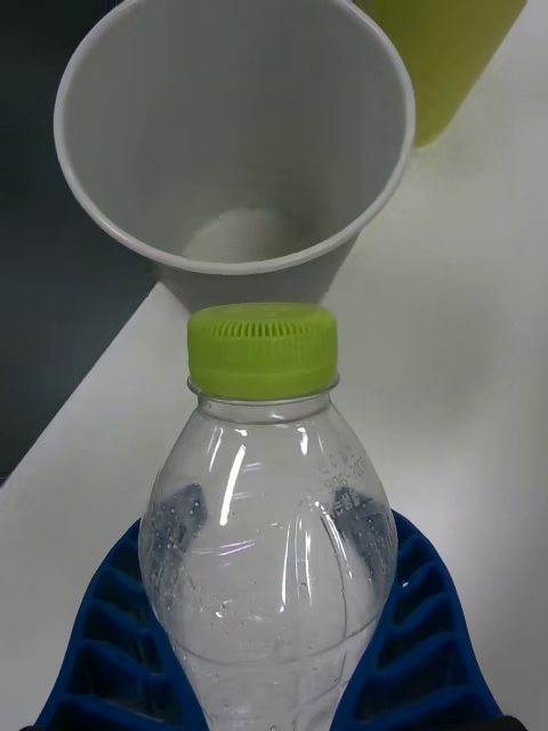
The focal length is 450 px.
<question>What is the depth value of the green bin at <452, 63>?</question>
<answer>40.1cm</answer>
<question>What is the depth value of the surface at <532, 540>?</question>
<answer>41.9cm</answer>
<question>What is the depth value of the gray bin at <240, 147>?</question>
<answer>41.4cm</answer>
